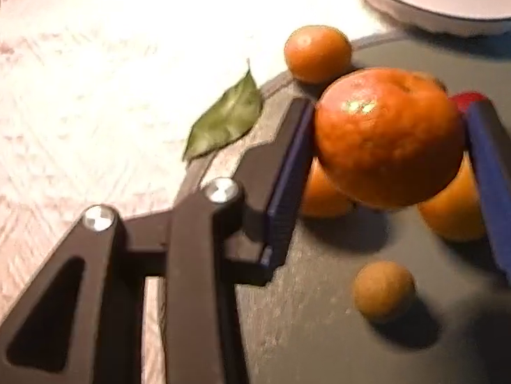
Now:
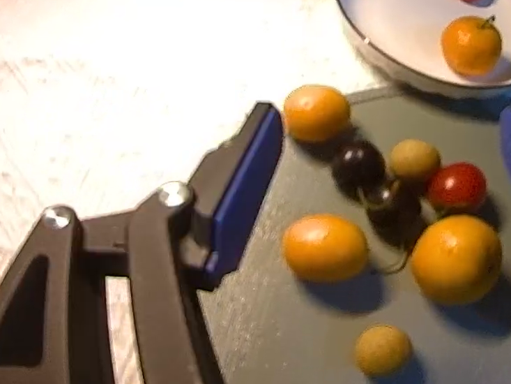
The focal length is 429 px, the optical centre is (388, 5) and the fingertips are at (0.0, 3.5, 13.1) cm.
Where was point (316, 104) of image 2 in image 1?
[313, 42]
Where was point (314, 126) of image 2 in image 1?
[311, 64]
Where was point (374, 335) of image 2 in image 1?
[368, 269]
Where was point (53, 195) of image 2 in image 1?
[63, 151]
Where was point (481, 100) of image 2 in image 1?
[488, 36]
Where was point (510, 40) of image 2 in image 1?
out of view
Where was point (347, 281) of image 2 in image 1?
[349, 219]
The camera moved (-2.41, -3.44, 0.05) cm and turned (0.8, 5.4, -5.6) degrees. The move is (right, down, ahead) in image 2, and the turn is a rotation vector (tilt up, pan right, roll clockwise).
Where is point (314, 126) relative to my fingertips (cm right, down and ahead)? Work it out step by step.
Match in image 1: (311, 64)
Lens distortion: too large to triangulate
Estimated depth ≈ 21.4 cm
Right of the camera ≈ -3.9 cm
Down from the camera ≈ 6.3 cm
Offset = (right, down, depth) - fingertips = (-3.9, 6.3, 21.4) - (0.0, 3.5, 13.1) = (-3.9, 2.8, 8.3) cm
Is that point where the fingertips would close? no
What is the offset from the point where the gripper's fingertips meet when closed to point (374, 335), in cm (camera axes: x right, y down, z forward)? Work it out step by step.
Match in image 1: (368, 269)
Lens distortion: noticeable, but triangulation still works here
Corrected for the turn = (368, 269) rotated by (-0.8, -5.4, 5.6) degrees = (300, 275)
Parallax in x = 300 - 374 = -74 px
Pixels from centre = 300 - 388 = -88 px
Depth = (focal length * move right - pixels from centre * move ahead) / parallax = (429 * (-2.41) - (-88) * 0.05) / (-74) = (-1033.89 - (-4.4)) / (-74) = -1029.49 / (-74) = 13.9 cm
Right of the camera ≈ -0.6 cm
Down from the camera ≈ 13.7 cm
Offset = (right, down, depth) - fingertips = (-0.6, 13.7, 13.9) - (0.0, 3.5, 13.1) = (-0.6, 10.2, 0.8) cm
Is that point where the fingertips would close? no
